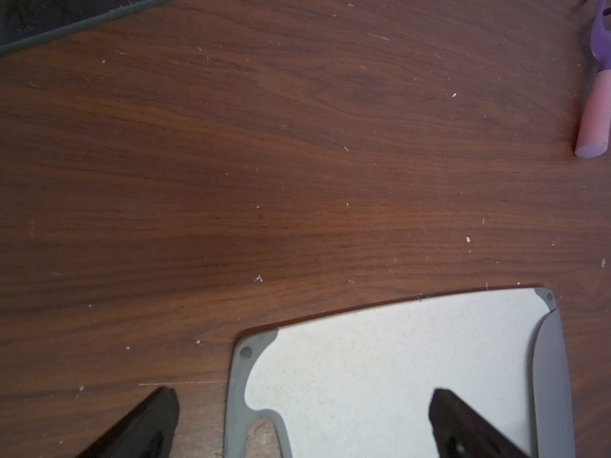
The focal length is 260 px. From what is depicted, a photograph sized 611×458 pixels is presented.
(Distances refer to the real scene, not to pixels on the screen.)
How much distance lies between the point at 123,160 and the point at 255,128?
8.7 centimetres

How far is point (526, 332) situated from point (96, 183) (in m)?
0.379

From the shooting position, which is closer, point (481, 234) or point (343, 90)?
point (343, 90)

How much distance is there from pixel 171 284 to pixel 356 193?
14.9 centimetres

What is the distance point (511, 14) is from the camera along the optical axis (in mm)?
302

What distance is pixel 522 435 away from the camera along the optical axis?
0.237m

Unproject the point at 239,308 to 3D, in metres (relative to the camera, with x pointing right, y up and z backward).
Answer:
(-0.045, -0.051, -0.171)

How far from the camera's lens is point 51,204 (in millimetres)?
146

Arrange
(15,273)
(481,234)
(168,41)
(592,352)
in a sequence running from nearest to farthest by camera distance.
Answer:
(15,273)
(168,41)
(481,234)
(592,352)

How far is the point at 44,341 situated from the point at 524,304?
0.385 meters

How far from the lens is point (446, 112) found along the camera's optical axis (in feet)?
0.832

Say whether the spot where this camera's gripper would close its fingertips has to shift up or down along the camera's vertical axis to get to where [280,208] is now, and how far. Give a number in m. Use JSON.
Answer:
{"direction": "up", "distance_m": 0.069}

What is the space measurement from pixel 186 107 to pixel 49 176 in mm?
87

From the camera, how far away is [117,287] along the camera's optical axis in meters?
0.151

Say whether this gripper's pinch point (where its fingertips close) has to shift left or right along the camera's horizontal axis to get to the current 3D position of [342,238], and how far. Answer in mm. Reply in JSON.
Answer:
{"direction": "right", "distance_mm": 30}

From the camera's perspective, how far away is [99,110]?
0.524ft

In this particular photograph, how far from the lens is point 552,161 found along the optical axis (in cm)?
29.8

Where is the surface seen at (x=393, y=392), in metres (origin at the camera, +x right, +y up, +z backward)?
(0.070, -0.122, -0.199)

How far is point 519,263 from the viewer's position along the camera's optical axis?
0.263 metres

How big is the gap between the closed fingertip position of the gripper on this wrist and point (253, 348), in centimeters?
8.7

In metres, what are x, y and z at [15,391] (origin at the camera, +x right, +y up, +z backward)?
(-0.155, -0.081, -0.130)

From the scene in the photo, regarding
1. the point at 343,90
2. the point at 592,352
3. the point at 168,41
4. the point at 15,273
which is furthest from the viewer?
the point at 592,352

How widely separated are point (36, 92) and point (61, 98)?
1.2 centimetres

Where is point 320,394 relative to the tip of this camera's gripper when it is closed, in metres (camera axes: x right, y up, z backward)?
(0.012, -0.057, -0.089)

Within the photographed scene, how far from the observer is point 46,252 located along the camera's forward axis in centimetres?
14.2

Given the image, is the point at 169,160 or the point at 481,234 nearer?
the point at 169,160

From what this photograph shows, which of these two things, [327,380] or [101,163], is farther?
[327,380]
